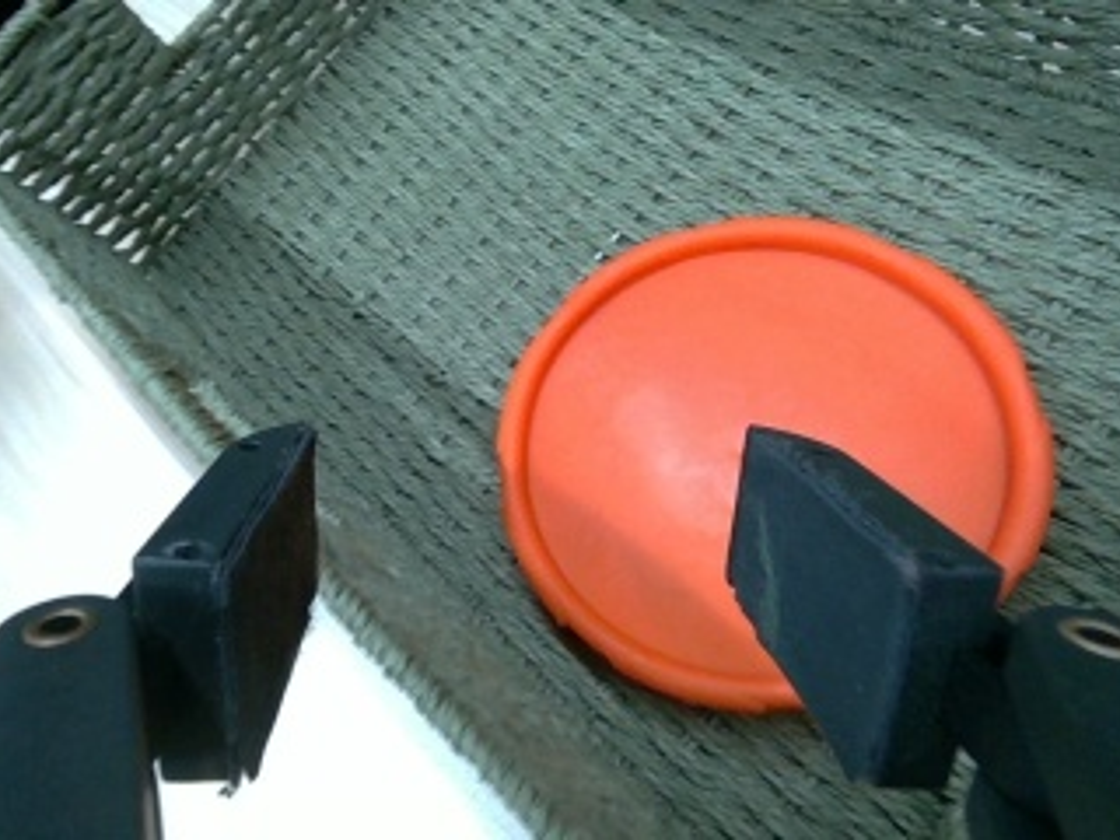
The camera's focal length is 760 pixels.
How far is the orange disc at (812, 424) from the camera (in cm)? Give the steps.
Actual size ≈ 15.1 cm
Edges: (527, 577), (999, 325)
Size in the image = sqrt((999 - 527)^2 + (577 - 325)^2) = 535 px
Distance from the camera = focal length * actual size / size in the image = 760 * 15.1 / 535 = 21.5 cm
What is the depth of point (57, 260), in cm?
22.7
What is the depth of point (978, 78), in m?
0.253
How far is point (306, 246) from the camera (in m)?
0.342
